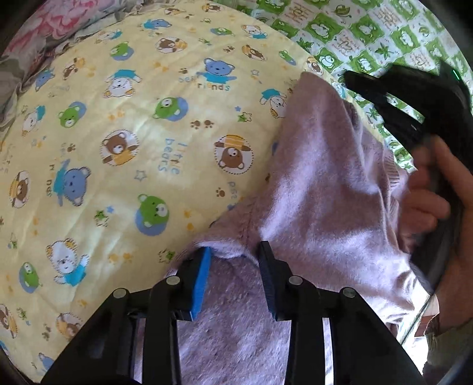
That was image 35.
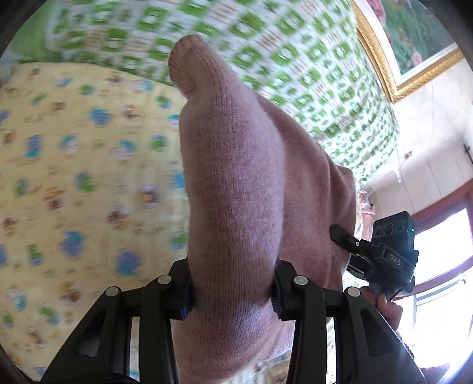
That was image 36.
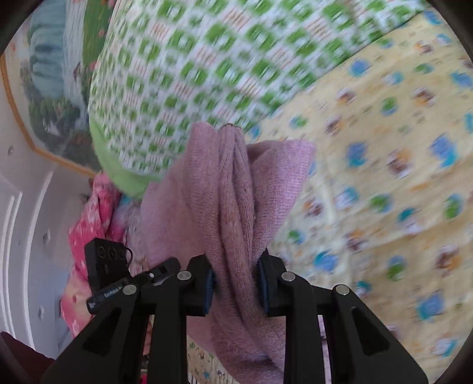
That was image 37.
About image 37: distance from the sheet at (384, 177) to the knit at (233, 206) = 18.2 cm.
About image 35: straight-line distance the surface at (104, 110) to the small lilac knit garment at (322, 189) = 19.6 cm.
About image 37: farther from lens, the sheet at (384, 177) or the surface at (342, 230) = The surface at (342, 230).
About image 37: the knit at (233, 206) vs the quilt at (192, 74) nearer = The knit.
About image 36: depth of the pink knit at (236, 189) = 7.7 cm.
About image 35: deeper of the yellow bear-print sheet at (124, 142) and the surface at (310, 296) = The yellow bear-print sheet at (124, 142).
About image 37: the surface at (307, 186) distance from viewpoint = 24.7 cm.
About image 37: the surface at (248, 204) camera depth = 9.7 cm.
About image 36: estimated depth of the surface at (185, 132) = 7.9 cm.
